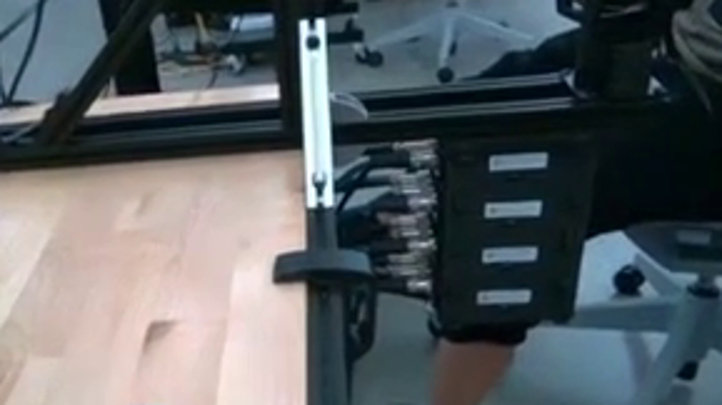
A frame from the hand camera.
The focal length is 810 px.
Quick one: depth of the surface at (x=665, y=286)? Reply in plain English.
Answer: The distance between the lens and the surface at (x=665, y=286) is 178.3 cm.
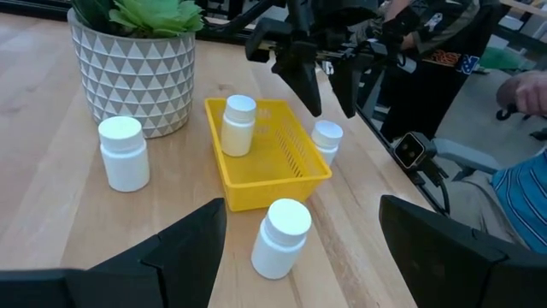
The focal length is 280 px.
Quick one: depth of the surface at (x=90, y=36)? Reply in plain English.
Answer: The distance between the lens and the surface at (x=90, y=36) is 27.1 cm.
